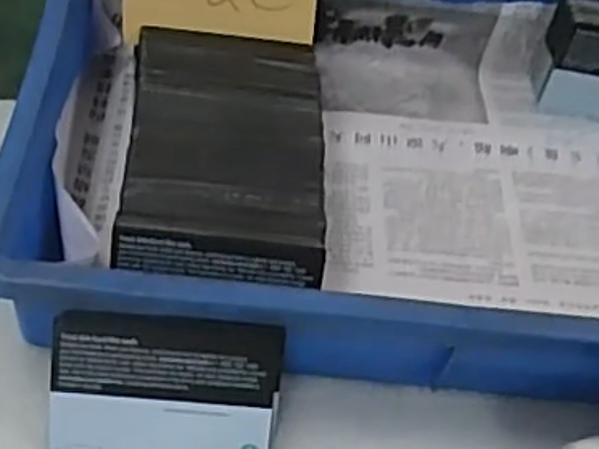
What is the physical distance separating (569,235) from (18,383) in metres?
0.267

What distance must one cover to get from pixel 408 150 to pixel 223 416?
195 mm

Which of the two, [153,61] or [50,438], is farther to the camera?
[153,61]

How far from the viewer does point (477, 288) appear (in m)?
0.423

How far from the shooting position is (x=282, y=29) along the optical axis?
1.467 ft

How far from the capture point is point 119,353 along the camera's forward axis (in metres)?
0.335

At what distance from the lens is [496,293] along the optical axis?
0.423 meters

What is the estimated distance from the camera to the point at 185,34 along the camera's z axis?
0.445 meters

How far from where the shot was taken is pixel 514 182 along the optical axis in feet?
1.558

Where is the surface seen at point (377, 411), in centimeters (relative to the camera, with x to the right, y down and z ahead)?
(3.1, 7.8, 37.6)

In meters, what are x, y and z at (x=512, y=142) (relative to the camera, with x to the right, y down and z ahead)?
(0.109, -0.041, 0.497)

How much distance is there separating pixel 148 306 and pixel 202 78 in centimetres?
13.5

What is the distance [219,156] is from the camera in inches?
15.31

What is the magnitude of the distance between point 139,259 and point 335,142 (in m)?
0.158

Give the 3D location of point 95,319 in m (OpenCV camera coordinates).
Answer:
(-0.077, 0.036, 0.331)

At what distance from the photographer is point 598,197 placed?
47.4 centimetres

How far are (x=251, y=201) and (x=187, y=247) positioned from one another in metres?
0.035

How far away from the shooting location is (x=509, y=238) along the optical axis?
0.447m
